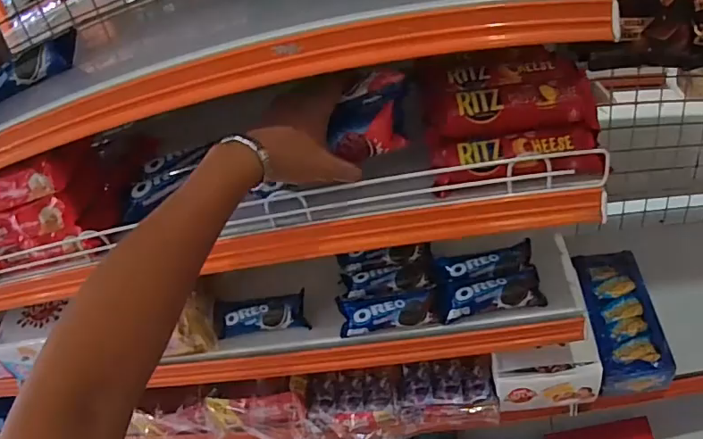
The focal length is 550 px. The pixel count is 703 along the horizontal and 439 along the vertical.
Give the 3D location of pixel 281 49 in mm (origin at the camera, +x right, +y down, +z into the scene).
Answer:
(-56, -137, 424)

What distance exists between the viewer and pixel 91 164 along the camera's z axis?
635 millimetres

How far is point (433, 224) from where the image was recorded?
0.534 m

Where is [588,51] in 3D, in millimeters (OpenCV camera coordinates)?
(267, -203, 573)

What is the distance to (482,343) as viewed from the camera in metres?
0.670

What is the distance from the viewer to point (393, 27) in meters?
0.411

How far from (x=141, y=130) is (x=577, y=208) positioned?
65.8cm

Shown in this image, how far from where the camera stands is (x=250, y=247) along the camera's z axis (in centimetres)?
56.3

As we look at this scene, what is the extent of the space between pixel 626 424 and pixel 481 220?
677mm

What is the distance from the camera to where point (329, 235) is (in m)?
0.552

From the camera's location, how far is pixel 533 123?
50.1 cm

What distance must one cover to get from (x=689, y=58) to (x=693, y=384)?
51.1 cm

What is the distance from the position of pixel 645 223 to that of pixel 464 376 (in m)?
0.536

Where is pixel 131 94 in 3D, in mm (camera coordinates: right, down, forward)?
(-190, -113, 442)

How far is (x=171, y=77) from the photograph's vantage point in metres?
0.435

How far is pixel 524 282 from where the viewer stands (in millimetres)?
638
